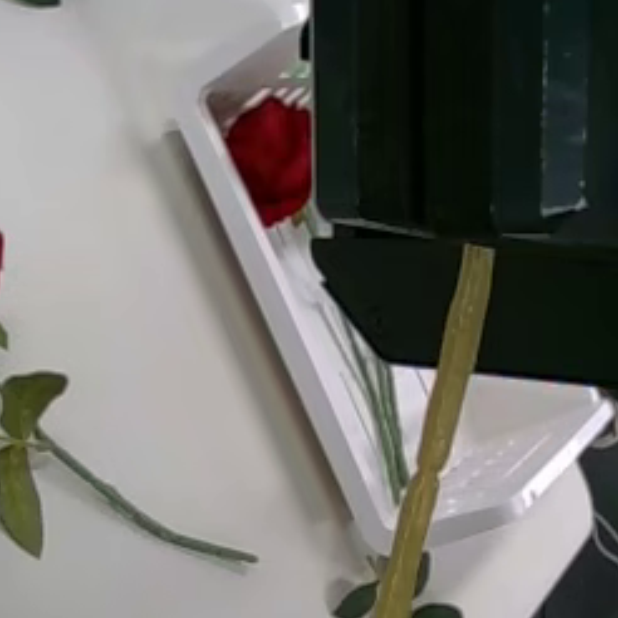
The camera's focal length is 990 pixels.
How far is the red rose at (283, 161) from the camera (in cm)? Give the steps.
Physical size ≈ 7.6 cm
Edge pixels: (256, 105), (304, 205)
Size in the image = √((304 - 256)² + (205 - 105)²) = 111 px
Depth = focal length · physical size / size in the image = 990 · 7.6 / 111 = 67.8 cm
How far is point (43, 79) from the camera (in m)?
0.612
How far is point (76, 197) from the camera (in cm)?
60.0
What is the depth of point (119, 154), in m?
0.643
